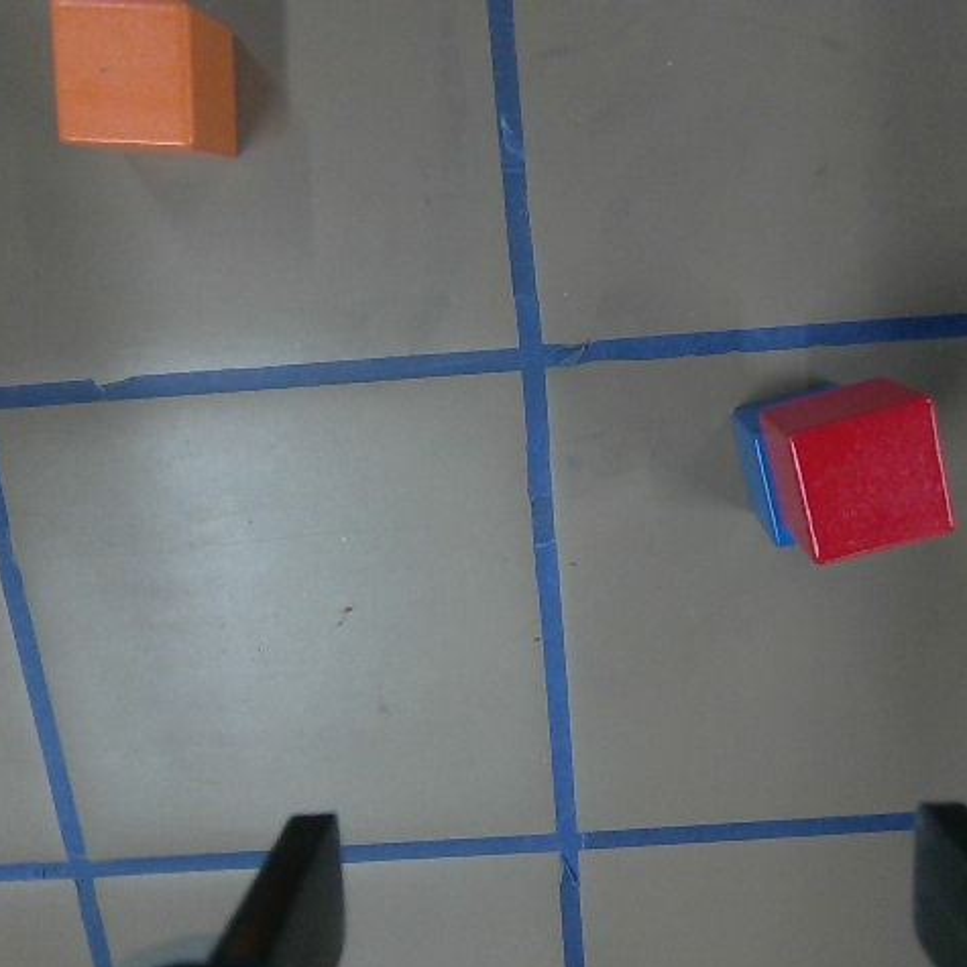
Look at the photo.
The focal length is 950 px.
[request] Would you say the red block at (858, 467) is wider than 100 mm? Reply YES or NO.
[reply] NO
